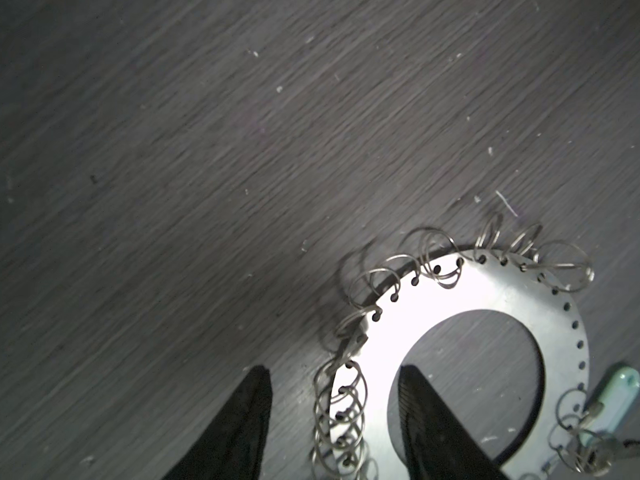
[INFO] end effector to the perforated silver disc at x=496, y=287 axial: 4.2cm
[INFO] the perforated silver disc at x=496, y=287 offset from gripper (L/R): Right: 8.1cm
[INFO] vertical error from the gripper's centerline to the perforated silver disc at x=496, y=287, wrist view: Up: 0.6cm
